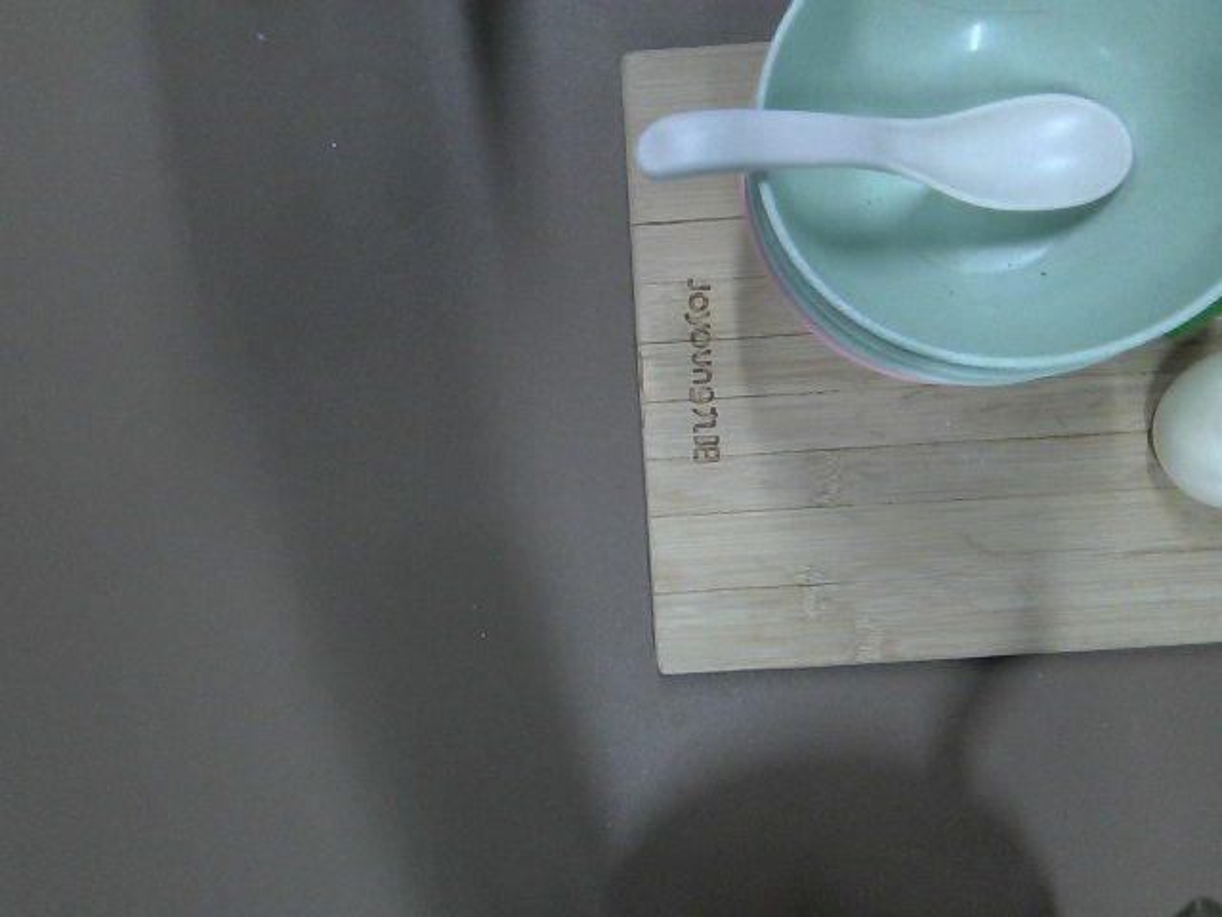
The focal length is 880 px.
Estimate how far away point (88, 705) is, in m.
0.372
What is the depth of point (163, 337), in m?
0.357
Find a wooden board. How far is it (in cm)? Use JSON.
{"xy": [860, 516], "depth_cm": 34.5}
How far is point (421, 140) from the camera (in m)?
0.347
